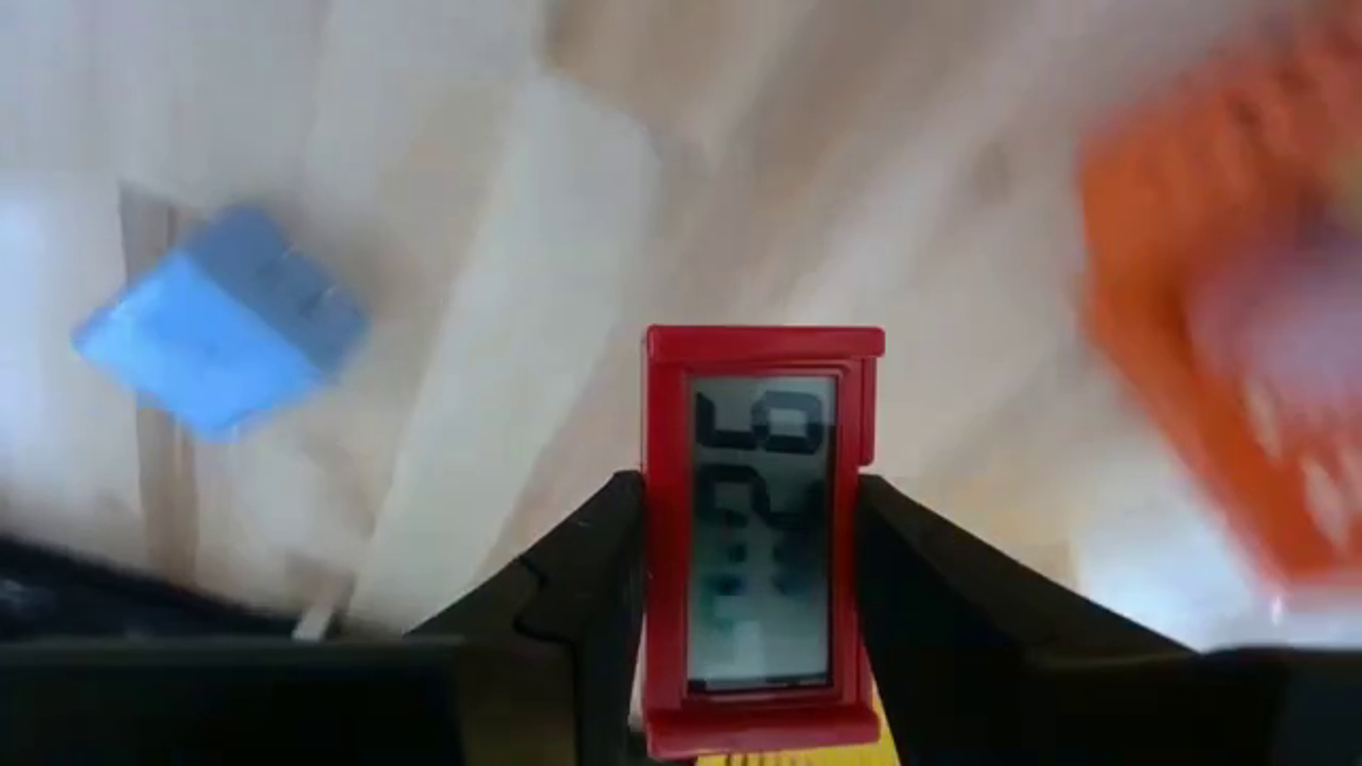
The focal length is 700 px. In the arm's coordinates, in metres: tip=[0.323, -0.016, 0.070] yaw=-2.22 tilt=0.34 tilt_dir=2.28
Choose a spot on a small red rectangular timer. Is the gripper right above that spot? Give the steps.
Small red rectangular timer: at (760, 530)
Spot straight below the gripper: (748, 506)
Offset right in the image: about 0.002 m
Offset up in the image: about 0.005 m (measured parallel to the ground, though from here the point appears below the landing spot)
Image right, in the arm's axes = (cos(yaw), sin(yaw)) = (cos(-2.22), sin(-2.22)) = (-0.605, -0.797)
Image up, in the arm's axes = (-sin(yaw), cos(yaw)) = (0.797, -0.605)
Move = offset right * image right + offset up * image up = 0.002 * (-0.605, -0.797) + 0.005 * (0.797, -0.605) = (0.003, -0.005) m
New position = tip + move = (0.323, -0.016) + (0.003, -0.005) = (0.326, -0.021) m
Length of the move = sqrt(0.003^2 + (-0.005)^2) = 0.006 m
Lined up (within 0.02 m)? 0.006 < 0.02, so yes
